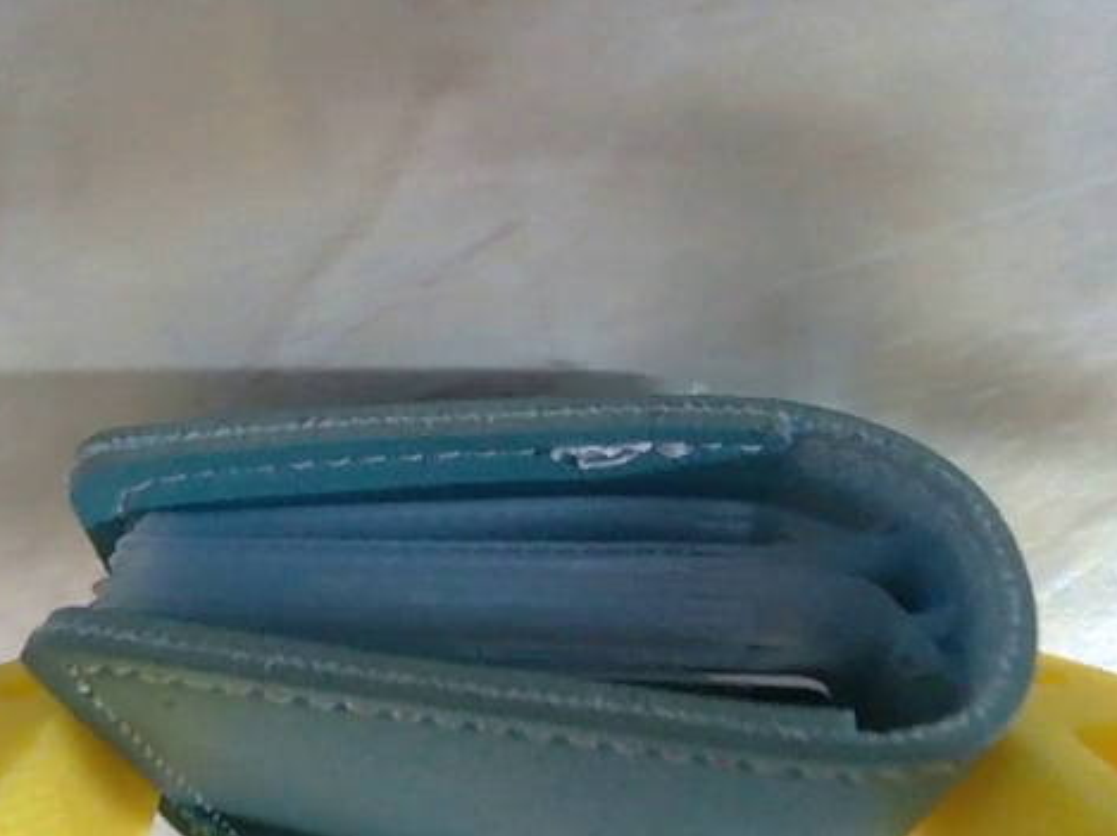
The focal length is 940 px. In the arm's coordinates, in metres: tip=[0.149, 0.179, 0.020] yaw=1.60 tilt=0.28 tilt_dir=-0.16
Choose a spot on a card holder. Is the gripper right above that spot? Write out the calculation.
Card holder: at (658, 644)
Where the gripper would land: (516, 677)
Offset right in the image: about 0.011 m
Offset up in the image: about 0.023 m
Image right, in the arm's axes = (cos(yaw), sin(yaw)) = (cos(1.60), sin(1.60)) = (-0.029, 1.000)
Image up, in the arm's axes = (-sin(yaw), cos(yaw)) = (-1.000, -0.029)
Move = offset right * image right + offset up * image up = 0.011 * (-0.029, 1.000) + 0.023 * (-1.000, -0.029) = (-0.023, 0.010) m
Goal = tip + move = (0.149, 0.179) + (-0.023, 0.010) = (0.126, 0.189) m
Length of the move = sqrt((-0.023)^2 + 0.010^2) = 0.025 m
Lined up (within 0.02 m)? 0.025 >= 0.02, so no
